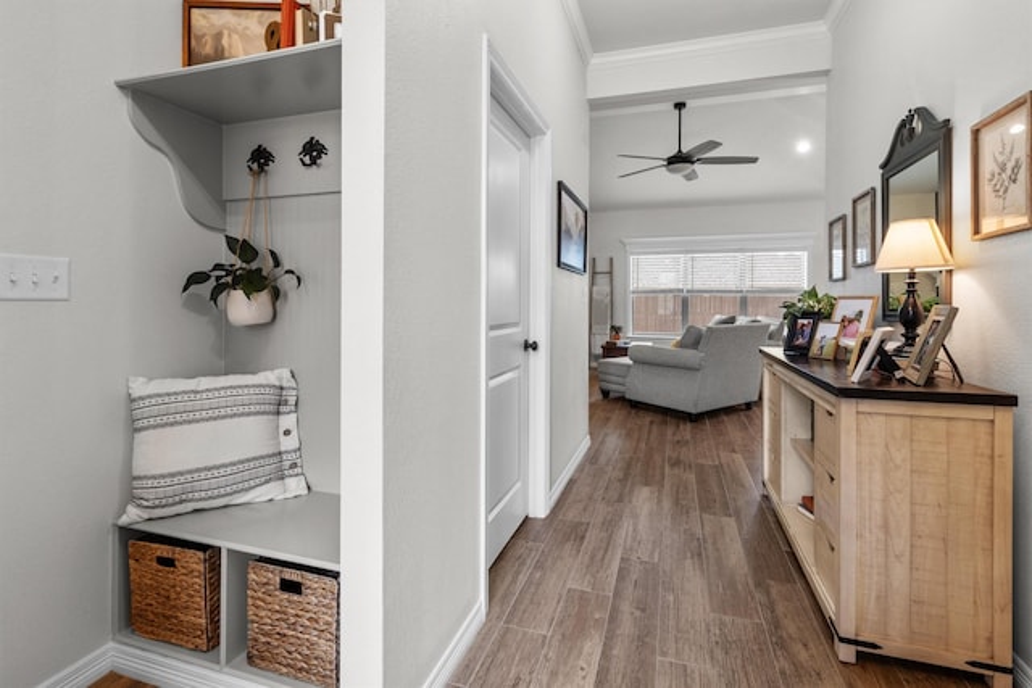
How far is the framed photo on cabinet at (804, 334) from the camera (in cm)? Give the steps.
Opposite edges: (803, 310), (803, 357)
Physical span ≈ 23.1 cm
Span in pixels = 357 - 310 = 47 px
Focal length ≈ 540 px
Distance from the camera = focal length × physical span / span in pixels = 540 × 23.1 / 47 = 265.4 cm
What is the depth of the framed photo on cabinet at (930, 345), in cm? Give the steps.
Opposite edges: (946, 305), (913, 384)
Physical span ≈ 26.8 cm
Span in pixels = √((946 - 913)² + (384 - 305)²) = 86 px
Distance from the camera = focal length × physical span / span in pixels = 540 × 26.8 / 86 = 168.3 cm
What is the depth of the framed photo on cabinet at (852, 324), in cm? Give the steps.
Opposite edges: (852, 296), (852, 346)
Physical span ≈ 22.5 cm
Span in pixels = 346 - 296 = 50 px
Distance from the camera = focal length × physical span / span in pixels = 540 × 22.5 / 50 = 243.0 cm
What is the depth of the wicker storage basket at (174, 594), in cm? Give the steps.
Opposite edges: (174, 539), (174, 645)
Physical span ≈ 28.6 cm
Span in pixels = 645 - 539 = 106 px
Distance from the camera = focal length × physical span / span in pixels = 540 × 28.6 / 106 = 145.7 cm
